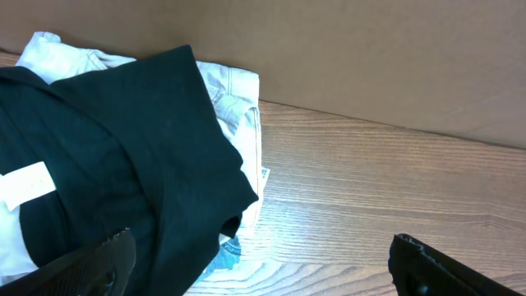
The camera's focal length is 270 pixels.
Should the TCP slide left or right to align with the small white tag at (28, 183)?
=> Looks like left.
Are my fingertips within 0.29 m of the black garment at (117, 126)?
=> Yep
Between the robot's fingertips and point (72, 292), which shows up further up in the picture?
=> The robot's fingertips are further up in the picture.
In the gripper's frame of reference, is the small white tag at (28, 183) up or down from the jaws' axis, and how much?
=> Move the gripper 4.7 cm down.
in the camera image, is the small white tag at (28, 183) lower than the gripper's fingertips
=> Nope.
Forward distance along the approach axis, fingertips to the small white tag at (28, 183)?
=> About 10.7 cm, forward only.
